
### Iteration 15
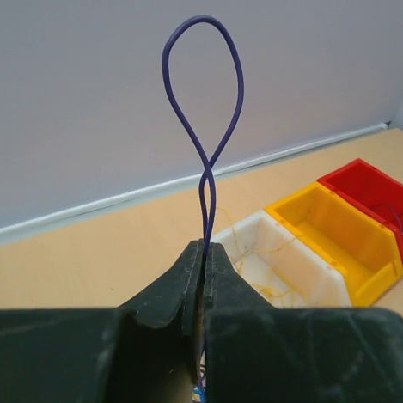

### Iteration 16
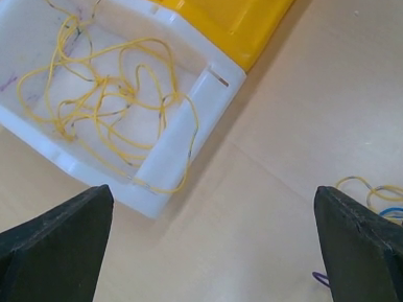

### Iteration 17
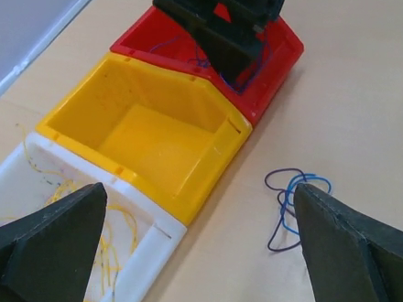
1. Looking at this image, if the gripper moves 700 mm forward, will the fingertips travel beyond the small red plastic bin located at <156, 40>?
yes
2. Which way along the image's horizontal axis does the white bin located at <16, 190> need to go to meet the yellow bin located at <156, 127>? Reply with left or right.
right
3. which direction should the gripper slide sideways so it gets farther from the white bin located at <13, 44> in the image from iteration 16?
right
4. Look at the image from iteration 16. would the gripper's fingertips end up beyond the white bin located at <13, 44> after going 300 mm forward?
yes
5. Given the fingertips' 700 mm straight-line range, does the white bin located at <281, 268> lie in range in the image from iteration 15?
yes
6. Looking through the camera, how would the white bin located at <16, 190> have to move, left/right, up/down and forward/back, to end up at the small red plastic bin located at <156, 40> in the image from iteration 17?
right 124 mm, up 176 mm, forward 94 mm
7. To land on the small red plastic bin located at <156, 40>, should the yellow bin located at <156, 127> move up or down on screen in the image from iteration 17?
up
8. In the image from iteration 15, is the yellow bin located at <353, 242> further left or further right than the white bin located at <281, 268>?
right
